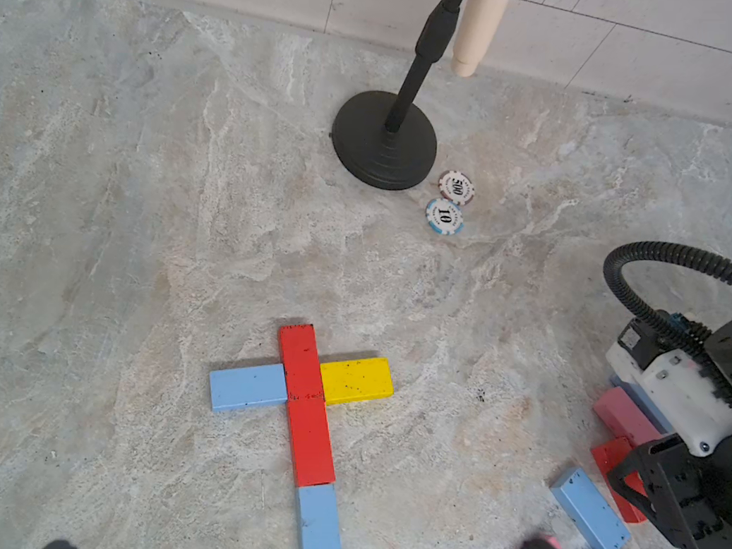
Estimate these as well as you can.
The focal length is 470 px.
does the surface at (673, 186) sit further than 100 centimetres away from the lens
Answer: Nope
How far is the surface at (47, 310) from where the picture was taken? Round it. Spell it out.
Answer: Thirty-four centimetres
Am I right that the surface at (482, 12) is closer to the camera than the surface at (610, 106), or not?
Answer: Yep
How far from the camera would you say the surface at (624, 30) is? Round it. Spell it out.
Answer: Fifty-nine centimetres
